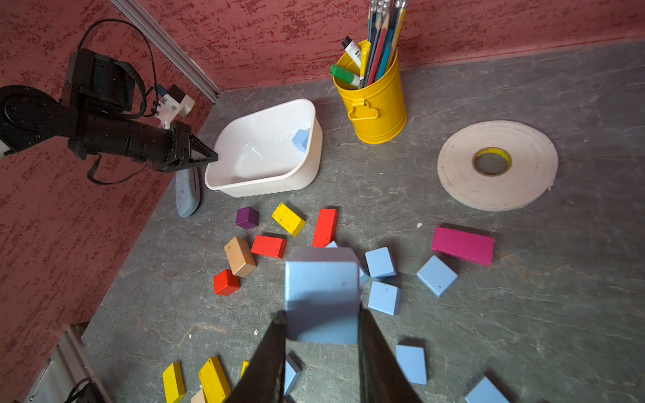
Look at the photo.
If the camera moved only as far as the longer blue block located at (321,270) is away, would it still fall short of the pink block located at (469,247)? yes
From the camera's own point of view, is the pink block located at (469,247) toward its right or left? right
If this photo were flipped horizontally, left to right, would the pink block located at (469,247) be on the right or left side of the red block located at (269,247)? left
